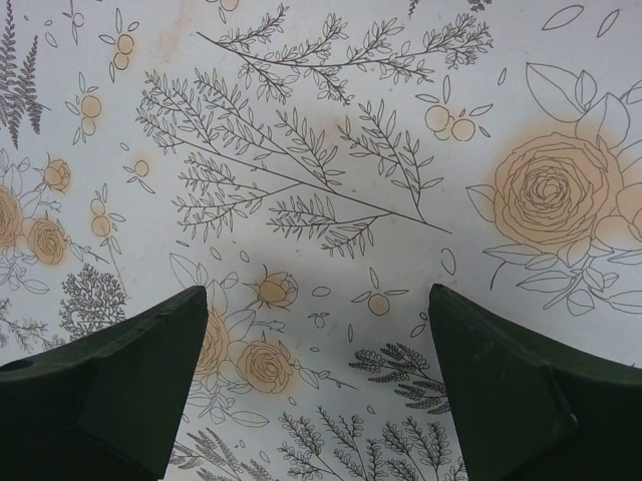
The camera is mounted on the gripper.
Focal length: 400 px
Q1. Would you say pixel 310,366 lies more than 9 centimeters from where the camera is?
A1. Yes

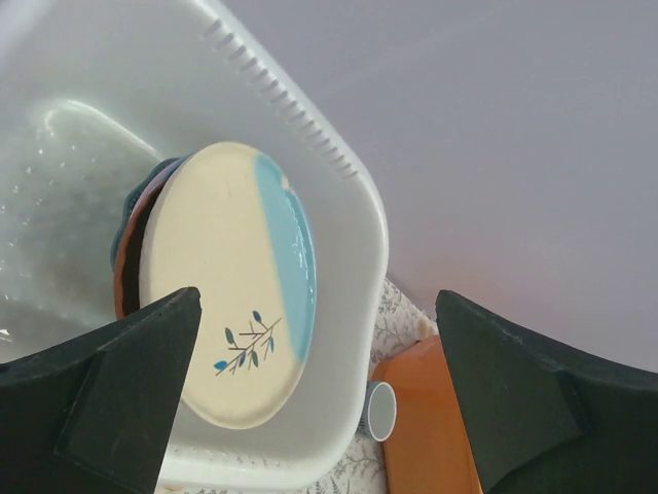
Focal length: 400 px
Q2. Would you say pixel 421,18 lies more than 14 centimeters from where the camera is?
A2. Yes

